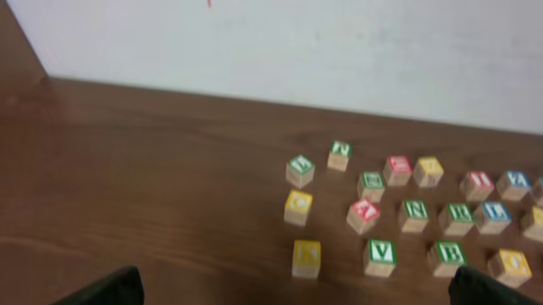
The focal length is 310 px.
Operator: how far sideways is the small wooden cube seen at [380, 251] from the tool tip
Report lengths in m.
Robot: With respect to the gripper tips, the lateral displacement of the small wooden cube seen at [380, 251] is 0.100 m right.
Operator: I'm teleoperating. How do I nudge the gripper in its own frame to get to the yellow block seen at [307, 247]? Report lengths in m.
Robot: In gripper coordinates, the offset from the fingertips to the yellow block seen at [307, 247] is 0.016 m right, 0.160 m down and 0.213 m forward.
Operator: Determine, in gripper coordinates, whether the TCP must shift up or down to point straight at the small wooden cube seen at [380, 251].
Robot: For pointing at the small wooden cube seen at [380, 251], the required vertical shift in the gripper frame is down.
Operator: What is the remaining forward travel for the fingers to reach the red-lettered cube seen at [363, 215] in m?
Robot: For the fingertips to be even with the red-lettered cube seen at [363, 215], the arm must advance 0.260 m.
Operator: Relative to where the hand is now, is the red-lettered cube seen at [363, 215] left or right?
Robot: Aligning the TCP with the red-lettered cube seen at [363, 215] requires a shift to the right.
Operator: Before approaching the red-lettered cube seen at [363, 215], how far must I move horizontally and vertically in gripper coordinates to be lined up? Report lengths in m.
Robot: The sideways and vertical offset from the gripper's axis to the red-lettered cube seen at [363, 215] is 0.087 m right and 0.148 m down.
